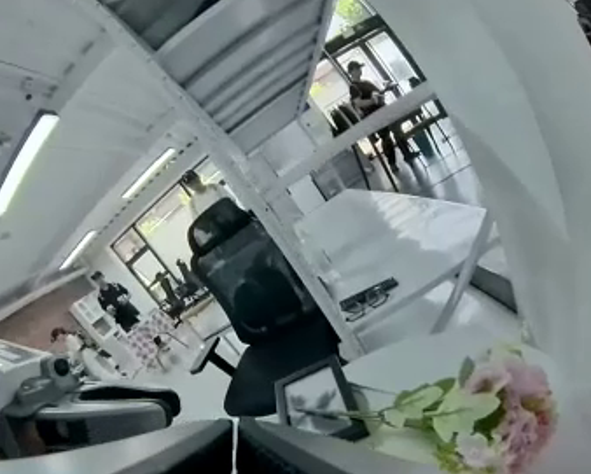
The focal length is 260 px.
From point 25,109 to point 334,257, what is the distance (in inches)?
107.90

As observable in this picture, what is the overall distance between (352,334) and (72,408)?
24.30 inches

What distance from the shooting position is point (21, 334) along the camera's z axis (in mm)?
2684

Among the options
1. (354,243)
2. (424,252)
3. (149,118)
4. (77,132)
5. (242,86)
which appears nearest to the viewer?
(424,252)

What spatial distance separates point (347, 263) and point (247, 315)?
573 mm

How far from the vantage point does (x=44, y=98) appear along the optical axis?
5.298 feet

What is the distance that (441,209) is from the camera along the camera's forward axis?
40.57 inches

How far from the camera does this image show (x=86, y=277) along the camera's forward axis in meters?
3.707

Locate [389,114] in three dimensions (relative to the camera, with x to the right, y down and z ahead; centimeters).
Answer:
(21.2, -27.5, 58.8)

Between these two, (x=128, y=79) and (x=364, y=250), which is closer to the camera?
(x=364, y=250)

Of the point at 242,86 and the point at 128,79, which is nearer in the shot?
the point at 242,86

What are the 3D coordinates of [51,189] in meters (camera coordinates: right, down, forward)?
(-3.077, -0.778, 2.580)

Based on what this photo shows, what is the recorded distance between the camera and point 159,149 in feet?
12.887

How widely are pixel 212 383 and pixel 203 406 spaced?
0.275 meters

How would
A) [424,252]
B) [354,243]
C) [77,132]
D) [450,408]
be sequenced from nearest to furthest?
[450,408]
[424,252]
[354,243]
[77,132]

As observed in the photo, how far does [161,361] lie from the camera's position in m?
3.031

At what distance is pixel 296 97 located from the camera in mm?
1724

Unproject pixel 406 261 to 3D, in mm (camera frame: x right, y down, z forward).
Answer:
(357, 70, 842)

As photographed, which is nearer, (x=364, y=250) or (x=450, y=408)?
(x=450, y=408)

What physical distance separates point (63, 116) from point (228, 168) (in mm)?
2498

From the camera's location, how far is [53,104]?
168.0 centimetres

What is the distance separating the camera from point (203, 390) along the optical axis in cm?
207.4

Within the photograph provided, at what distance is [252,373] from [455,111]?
1.114m
